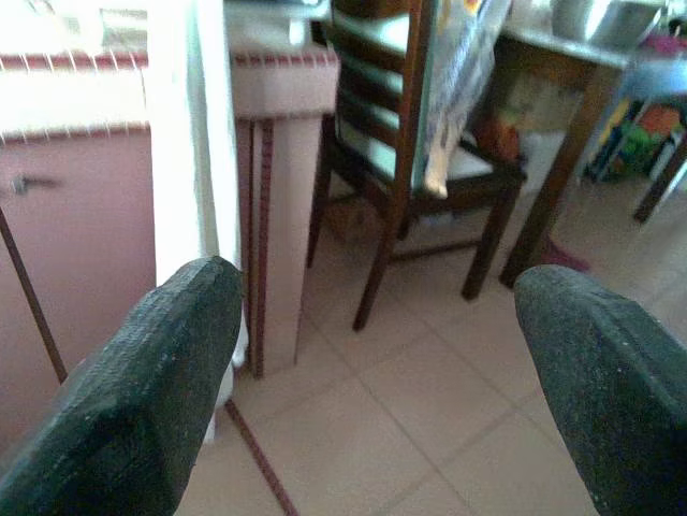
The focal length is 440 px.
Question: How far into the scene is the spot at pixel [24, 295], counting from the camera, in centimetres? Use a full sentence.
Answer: The estimated depth of the spot at pixel [24, 295] from the camera is 61.0 centimetres.

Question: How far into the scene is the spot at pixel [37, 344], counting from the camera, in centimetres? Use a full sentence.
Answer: The estimated depth of the spot at pixel [37, 344] from the camera is 67.0 centimetres.

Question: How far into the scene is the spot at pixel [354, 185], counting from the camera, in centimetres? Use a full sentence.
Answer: The estimated depth of the spot at pixel [354, 185] from the camera is 107.1 centimetres.

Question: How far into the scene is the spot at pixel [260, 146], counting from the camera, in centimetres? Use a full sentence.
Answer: The estimated depth of the spot at pixel [260, 146] from the camera is 67.1 centimetres.

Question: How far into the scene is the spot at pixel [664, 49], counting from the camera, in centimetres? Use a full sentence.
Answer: The estimated depth of the spot at pixel [664, 49] from the camera is 118.1 centimetres.

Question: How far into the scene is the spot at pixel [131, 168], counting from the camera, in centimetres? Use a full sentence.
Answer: The estimated depth of the spot at pixel [131, 168] from the camera is 59.0 centimetres.

